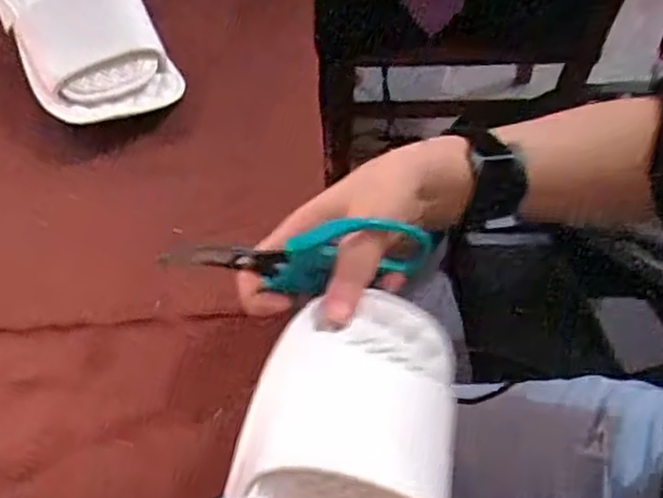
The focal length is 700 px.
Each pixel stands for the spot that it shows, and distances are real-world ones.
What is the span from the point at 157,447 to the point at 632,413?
0.386m

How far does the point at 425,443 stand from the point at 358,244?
0.111 metres

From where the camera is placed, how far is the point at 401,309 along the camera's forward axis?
39.5 centimetres

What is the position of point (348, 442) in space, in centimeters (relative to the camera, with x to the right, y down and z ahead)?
(0.7, 8.5, 31.1)

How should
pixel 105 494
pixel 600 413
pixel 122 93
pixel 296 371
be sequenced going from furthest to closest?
pixel 600 413 → pixel 122 93 → pixel 105 494 → pixel 296 371

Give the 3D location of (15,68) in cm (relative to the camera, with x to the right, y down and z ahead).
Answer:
(-24.9, -14.2, 55.1)

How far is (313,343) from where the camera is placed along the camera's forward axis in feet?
1.154

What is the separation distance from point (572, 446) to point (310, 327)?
1.009 ft

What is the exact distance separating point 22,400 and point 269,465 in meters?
0.197

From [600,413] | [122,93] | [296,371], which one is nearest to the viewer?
[296,371]

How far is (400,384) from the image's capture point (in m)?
0.352

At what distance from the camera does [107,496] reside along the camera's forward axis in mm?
390

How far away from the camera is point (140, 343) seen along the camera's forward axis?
427 mm

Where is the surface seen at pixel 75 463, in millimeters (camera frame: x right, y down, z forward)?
(-147, 123, 400)

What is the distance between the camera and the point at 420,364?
377 mm

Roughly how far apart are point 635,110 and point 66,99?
398 millimetres

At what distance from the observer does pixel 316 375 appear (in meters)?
0.339

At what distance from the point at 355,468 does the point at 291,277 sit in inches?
4.76

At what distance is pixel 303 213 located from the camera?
403 mm

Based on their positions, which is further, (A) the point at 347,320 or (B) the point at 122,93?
(B) the point at 122,93

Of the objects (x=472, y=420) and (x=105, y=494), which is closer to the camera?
(x=105, y=494)

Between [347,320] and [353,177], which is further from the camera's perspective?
[353,177]

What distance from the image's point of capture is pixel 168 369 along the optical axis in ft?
1.376
